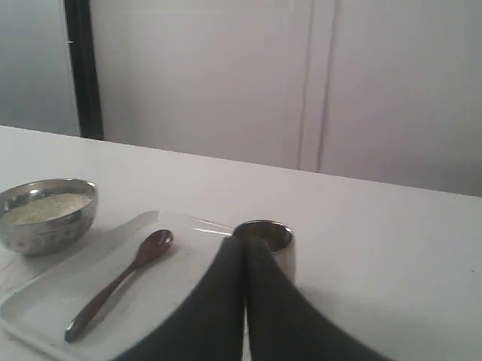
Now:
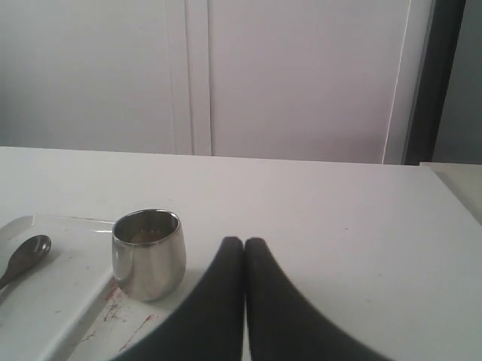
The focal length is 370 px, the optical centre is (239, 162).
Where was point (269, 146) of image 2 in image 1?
[385, 170]
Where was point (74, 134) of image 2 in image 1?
[194, 141]
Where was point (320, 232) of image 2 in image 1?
[446, 272]
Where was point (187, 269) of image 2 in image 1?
[297, 286]
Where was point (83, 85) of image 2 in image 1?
[207, 96]
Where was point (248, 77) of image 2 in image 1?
[369, 96]
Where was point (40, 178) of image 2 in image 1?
[165, 178]
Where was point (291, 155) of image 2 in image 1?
[409, 182]
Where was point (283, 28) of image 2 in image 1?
[414, 46]
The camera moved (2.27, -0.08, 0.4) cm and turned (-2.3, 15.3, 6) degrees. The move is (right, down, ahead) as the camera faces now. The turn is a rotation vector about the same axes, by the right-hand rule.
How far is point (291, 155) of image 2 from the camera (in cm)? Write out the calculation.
Match in image 1: (409, 182)
Lens distortion: small
Without the rotation = (409, 182) rotated by (2.3, -15.3, -6) degrees = (300, 155)
Parallax in x = 300 − 291 = 9 px, too small to triangulate
Depth by eye ≈ 102.4 cm
